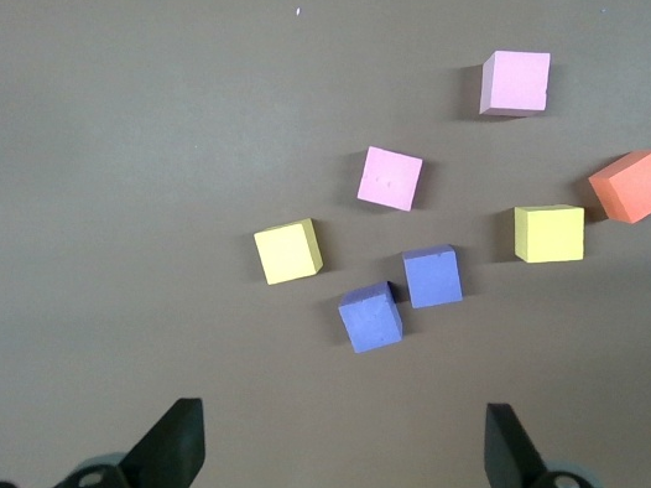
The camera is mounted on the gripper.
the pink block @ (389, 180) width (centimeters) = 6.1
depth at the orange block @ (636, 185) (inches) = 20.9
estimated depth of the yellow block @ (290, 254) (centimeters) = 55.8
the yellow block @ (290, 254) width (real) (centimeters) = 6.9
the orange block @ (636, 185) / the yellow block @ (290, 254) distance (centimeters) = 39.9
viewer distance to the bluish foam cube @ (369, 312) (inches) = 22.2
